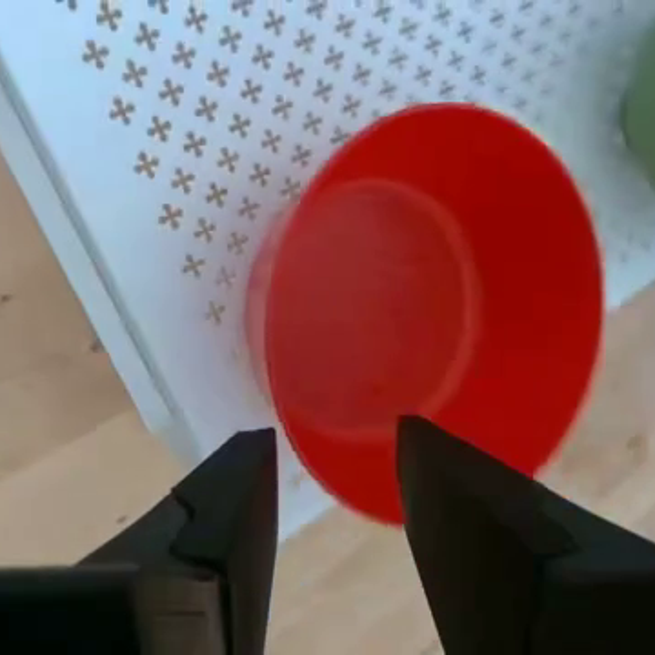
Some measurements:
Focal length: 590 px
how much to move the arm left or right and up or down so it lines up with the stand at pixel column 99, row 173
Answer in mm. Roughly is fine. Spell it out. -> sixty-three millimetres to the left, forty millimetres up
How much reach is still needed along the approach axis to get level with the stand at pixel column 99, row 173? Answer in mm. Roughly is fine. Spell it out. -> eighty-two millimetres
